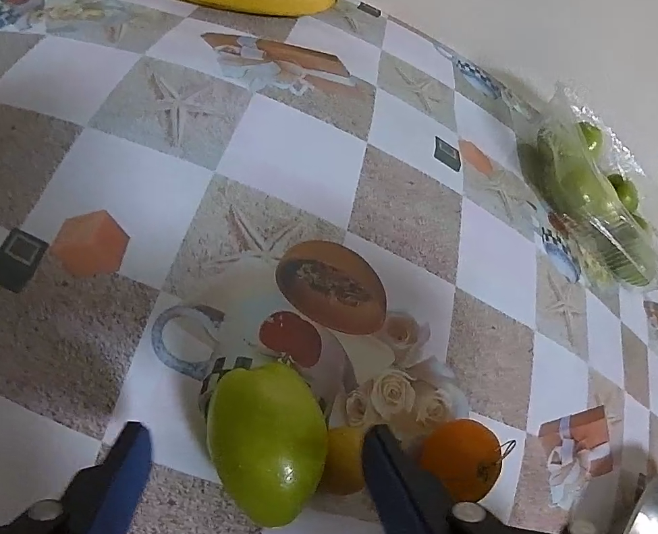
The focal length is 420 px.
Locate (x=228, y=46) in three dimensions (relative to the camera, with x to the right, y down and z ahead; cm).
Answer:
(-5.4, -13.6, 22.1)

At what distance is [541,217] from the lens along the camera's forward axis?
0.924 feet

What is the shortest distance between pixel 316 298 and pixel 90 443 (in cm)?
10.6

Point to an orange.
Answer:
(461, 459)

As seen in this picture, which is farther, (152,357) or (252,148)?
(252,148)

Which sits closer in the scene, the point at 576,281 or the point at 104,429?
the point at 104,429

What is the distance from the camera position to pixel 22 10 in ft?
0.584

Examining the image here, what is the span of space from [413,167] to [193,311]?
152 mm

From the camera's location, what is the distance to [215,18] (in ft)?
0.765

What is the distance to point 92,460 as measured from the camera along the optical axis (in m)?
0.113

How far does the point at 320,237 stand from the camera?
18.8 cm

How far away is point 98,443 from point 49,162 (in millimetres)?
122

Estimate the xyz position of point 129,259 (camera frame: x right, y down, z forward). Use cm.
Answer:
(-7.7, -0.4, 14.7)

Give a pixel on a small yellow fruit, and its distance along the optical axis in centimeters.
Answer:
[345,459], 13.2 centimeters

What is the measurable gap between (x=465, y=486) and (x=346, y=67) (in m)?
0.249

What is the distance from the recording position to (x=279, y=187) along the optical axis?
0.621ft

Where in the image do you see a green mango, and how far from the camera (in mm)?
(268, 446), 110 mm

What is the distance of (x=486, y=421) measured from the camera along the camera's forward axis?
0.189m

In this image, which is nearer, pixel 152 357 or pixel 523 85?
pixel 152 357

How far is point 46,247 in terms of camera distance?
13.5cm
